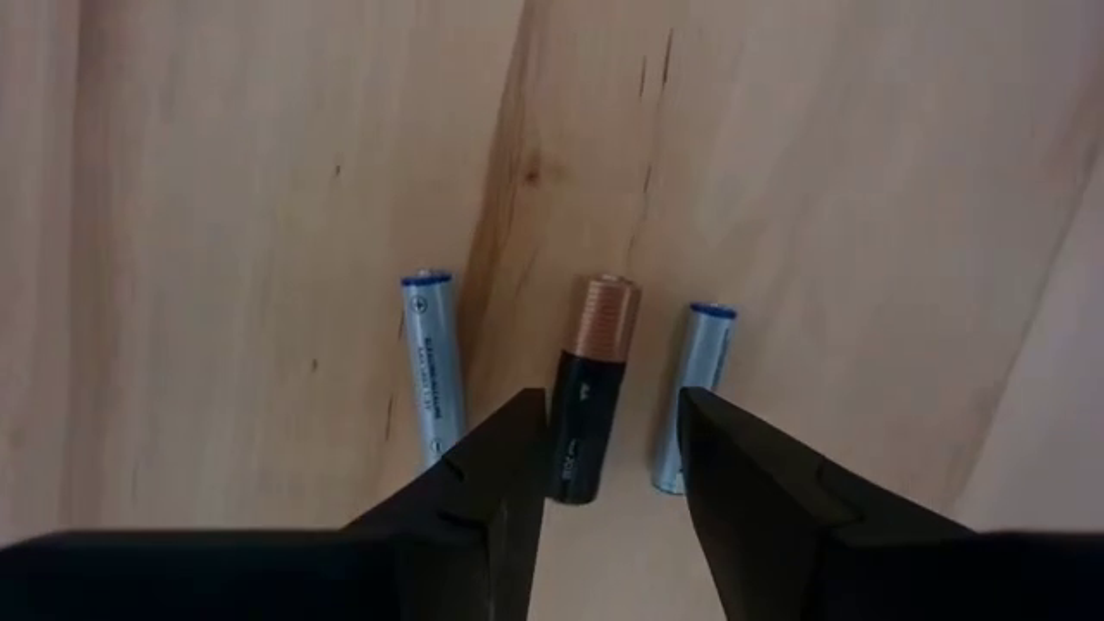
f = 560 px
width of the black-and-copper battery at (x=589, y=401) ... 14mm
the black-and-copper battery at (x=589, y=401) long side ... 49mm
